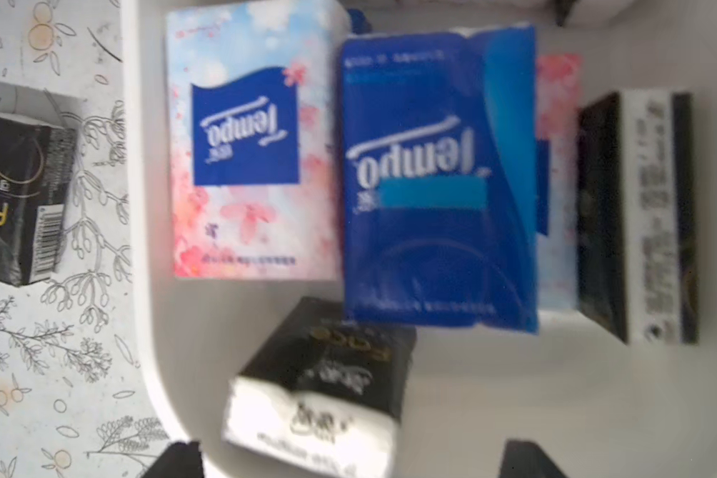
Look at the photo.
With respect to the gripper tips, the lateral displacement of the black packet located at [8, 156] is 5.5 inches to the left.
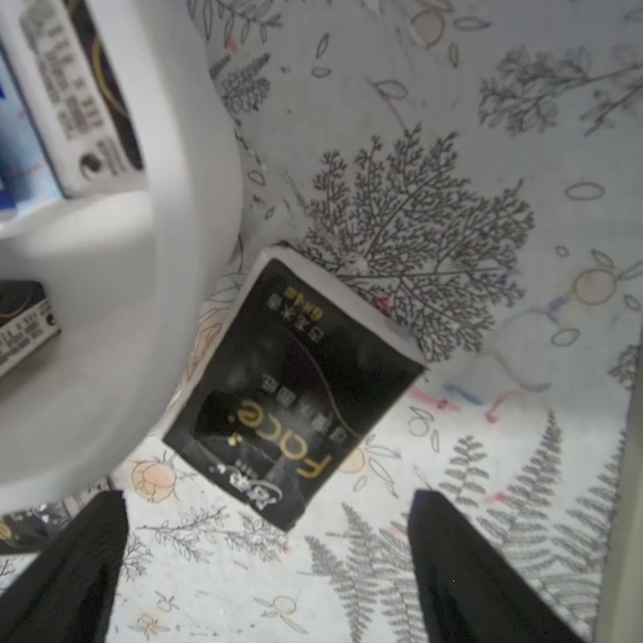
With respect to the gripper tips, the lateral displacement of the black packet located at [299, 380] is 0.3 inches to the right.
